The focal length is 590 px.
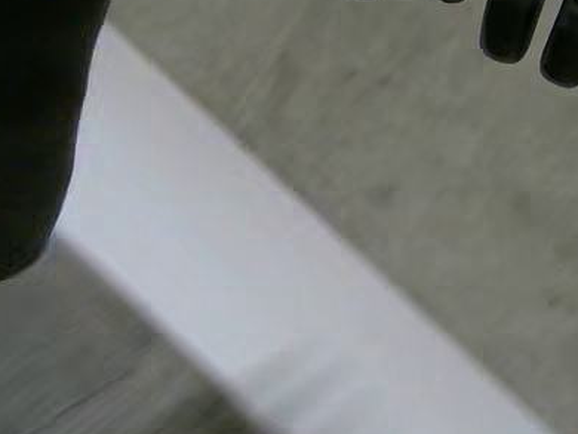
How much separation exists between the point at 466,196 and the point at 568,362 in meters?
0.191

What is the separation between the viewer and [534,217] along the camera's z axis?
55.6cm

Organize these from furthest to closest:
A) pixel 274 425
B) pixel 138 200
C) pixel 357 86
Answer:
pixel 357 86
pixel 138 200
pixel 274 425

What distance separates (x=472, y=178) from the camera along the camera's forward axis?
1.910 feet

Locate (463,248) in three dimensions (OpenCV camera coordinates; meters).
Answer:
(0.180, 0.032, 0.592)

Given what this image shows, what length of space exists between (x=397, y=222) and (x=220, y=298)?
26.2 cm

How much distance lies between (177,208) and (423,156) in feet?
0.861

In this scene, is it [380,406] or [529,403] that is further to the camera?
[529,403]

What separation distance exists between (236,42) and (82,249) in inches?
15.81

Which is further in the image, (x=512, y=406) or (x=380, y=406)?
(x=512, y=406)

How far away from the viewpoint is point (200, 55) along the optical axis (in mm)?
732

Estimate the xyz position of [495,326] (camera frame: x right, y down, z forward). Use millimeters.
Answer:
(211, 112, 583)

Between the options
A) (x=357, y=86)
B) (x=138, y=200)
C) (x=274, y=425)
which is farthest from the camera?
(x=357, y=86)

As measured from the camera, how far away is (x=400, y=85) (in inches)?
24.03

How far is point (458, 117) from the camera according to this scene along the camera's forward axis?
0.583 metres

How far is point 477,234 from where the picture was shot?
1.915 ft

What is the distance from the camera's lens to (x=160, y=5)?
755 mm

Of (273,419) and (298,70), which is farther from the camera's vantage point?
(298,70)

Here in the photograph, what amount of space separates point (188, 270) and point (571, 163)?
14.42 inches

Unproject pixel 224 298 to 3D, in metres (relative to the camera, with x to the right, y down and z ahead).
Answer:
(-0.046, 0.060, 0.433)

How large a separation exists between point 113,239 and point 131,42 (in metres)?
0.449

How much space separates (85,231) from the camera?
400mm

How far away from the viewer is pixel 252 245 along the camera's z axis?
0.528 metres
